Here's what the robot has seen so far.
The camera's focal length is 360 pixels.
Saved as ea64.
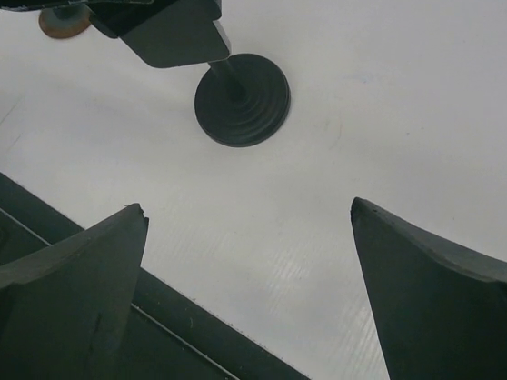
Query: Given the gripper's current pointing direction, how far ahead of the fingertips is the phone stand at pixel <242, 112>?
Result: The phone stand at pixel <242, 112> is 21.5 cm ahead.
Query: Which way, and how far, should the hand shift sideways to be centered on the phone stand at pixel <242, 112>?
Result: 1.0 cm to the left, roughly.
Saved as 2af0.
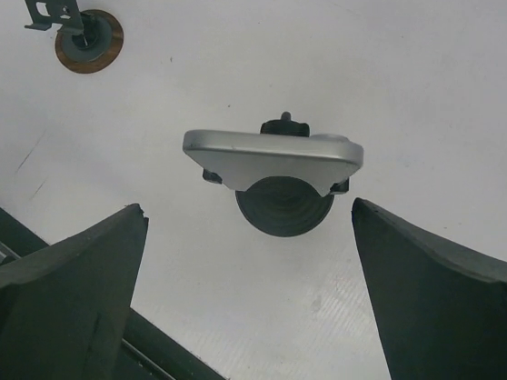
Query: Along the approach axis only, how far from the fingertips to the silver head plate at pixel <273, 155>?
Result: About 0.8 cm along the axis.
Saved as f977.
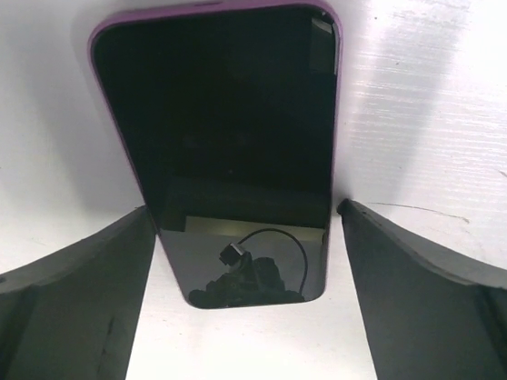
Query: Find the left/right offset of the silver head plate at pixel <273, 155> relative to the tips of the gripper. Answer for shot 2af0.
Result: Should be 0.9 cm to the right.
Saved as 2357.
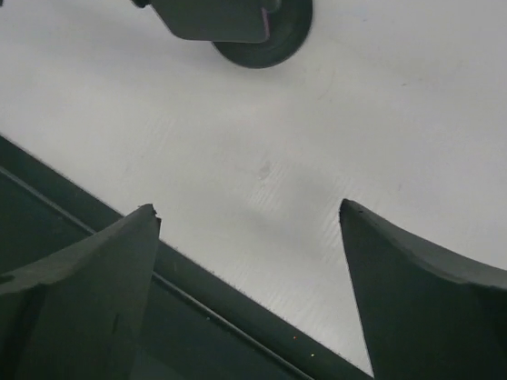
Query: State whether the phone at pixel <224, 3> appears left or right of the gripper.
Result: Left, that's it.
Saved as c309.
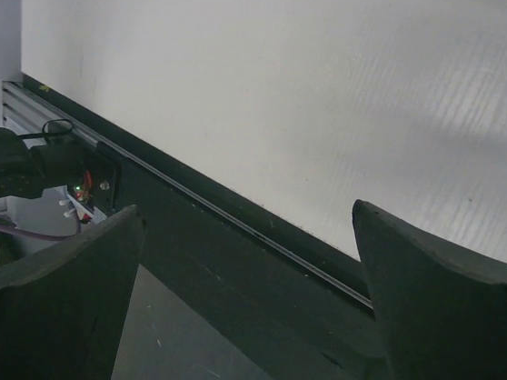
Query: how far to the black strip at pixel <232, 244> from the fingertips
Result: The fingertips are 22.9 cm from the black strip at pixel <232, 244>.
